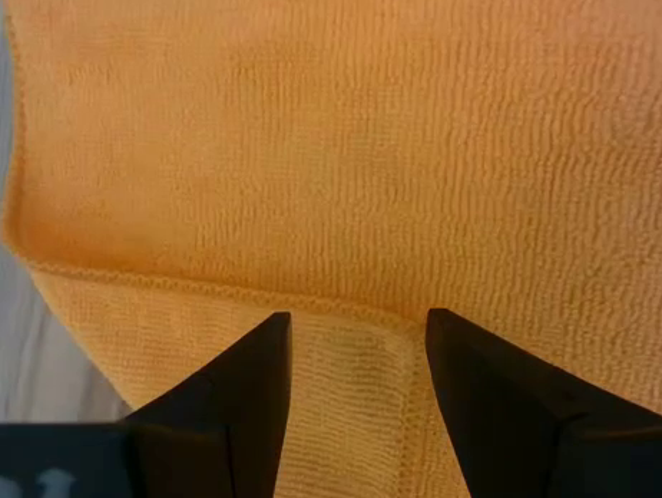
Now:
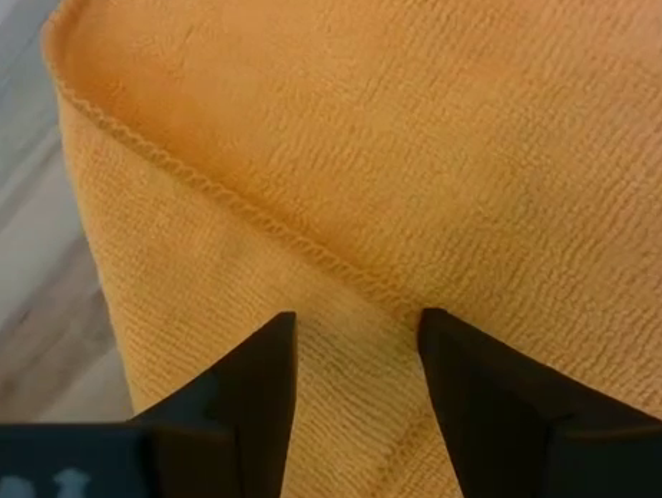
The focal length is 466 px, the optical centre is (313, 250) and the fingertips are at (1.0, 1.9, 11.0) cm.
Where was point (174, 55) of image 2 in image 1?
[96, 200]
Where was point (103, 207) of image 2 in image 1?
[97, 333]
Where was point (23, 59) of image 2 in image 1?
out of view
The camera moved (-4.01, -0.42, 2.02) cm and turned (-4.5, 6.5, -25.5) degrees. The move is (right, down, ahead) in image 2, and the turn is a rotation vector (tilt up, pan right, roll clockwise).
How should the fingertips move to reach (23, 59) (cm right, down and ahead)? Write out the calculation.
Same point in image 1: out of view, so can't triangulate
Depth ≈ 12.9 cm
Right of the camera = (x − centre x) × depth ÷ focal length = (23 − 313) × 12.9 ÷ 466 = -8.0 cm
Down from the camera = (y − centre y) × depth ÷ focal length = (59 − 250) × 12.9 ÷ 466 = -5.3 cm
Offset = (right, down, depth) − fingertips = (-8.0, -5.3, 12.9) − (1.0, 1.9, 11.0) = (-9.0, -7.2, 1.9) cm
If I closed now, would that point be between the fingertips? no
